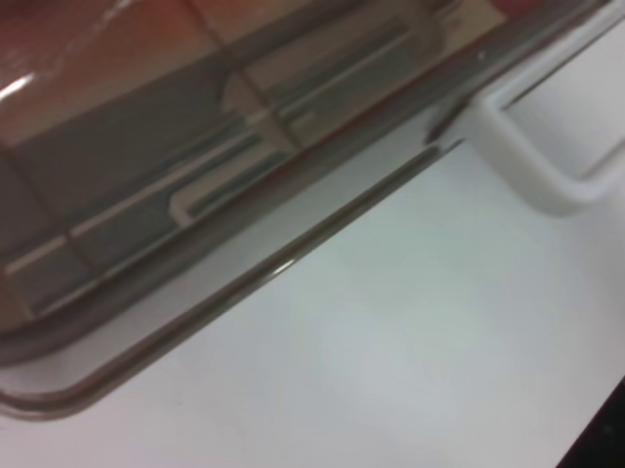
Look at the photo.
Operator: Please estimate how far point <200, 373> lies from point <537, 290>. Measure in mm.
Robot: Somewhere around 248 mm.
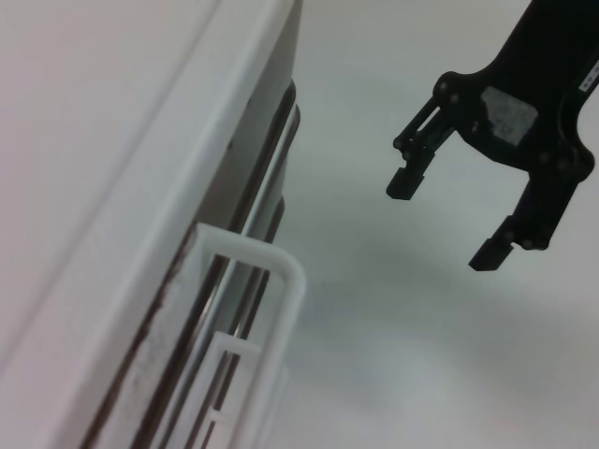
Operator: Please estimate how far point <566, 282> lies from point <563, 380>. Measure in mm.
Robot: Somewhere around 75 mm.
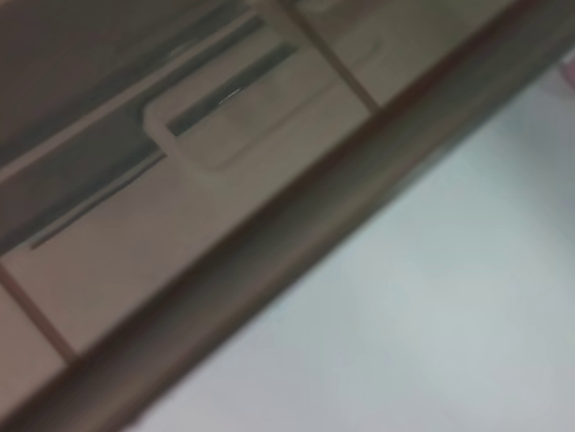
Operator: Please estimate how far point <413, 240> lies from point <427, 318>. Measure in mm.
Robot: Somewhere around 37 mm.
